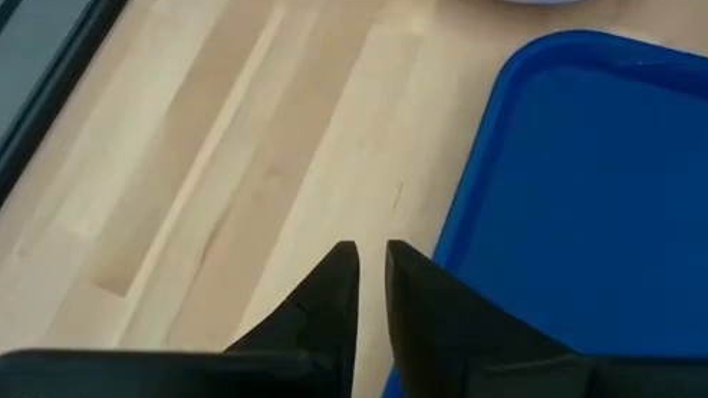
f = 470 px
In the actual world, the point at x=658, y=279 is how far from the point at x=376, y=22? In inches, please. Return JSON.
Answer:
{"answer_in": 11.9}
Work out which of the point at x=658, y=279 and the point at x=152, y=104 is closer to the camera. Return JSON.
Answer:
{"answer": "point at x=658, y=279"}
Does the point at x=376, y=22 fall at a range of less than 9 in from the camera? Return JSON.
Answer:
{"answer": false}
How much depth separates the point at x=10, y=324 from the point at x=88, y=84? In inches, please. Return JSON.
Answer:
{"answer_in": 2.5}
